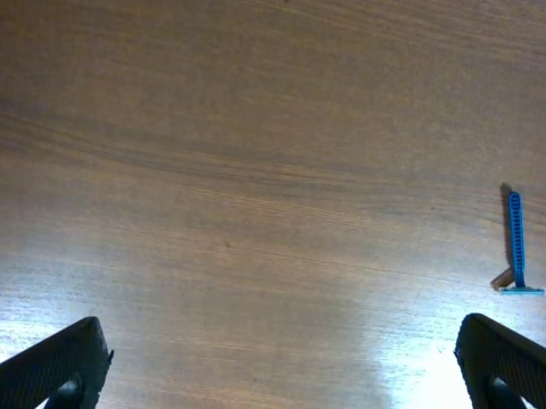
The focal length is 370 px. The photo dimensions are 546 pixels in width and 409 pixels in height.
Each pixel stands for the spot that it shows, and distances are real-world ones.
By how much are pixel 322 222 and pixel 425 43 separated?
20.3 cm

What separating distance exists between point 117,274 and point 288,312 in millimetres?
181

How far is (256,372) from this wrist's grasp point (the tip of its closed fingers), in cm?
34.5

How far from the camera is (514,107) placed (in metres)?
0.365

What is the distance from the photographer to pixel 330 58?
355mm

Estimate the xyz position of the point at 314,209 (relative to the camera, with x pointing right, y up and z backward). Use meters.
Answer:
(0.043, -0.005, -0.377)

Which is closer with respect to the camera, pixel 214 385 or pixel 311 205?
pixel 311 205

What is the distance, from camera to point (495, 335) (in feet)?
0.258

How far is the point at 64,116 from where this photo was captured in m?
0.358

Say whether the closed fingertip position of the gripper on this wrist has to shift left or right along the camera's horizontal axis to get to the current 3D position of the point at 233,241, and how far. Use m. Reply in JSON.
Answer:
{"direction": "left", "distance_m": 0.043}

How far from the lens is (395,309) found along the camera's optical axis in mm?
397

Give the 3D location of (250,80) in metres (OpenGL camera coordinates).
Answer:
(-0.021, 0.120, -0.356)

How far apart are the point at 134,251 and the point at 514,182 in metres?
0.402

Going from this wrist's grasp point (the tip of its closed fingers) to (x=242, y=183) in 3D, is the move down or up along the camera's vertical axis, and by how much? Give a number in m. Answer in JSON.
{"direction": "up", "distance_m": 0.055}

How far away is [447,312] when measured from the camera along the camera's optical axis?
400mm

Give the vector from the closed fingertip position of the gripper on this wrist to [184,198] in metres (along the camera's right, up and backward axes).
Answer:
(-0.090, 0.040, -0.277)

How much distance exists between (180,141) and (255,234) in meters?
0.118

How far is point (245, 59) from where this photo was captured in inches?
13.91

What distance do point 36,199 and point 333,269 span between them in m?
0.306

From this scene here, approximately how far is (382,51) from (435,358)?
0.337 m

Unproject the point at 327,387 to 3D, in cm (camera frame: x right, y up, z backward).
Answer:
(6.1, -20.6, -41.0)

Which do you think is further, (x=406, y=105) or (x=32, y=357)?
(x=406, y=105)

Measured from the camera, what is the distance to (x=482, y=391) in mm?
83

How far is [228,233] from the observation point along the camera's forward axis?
379mm

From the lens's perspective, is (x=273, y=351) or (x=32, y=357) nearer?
(x=32, y=357)
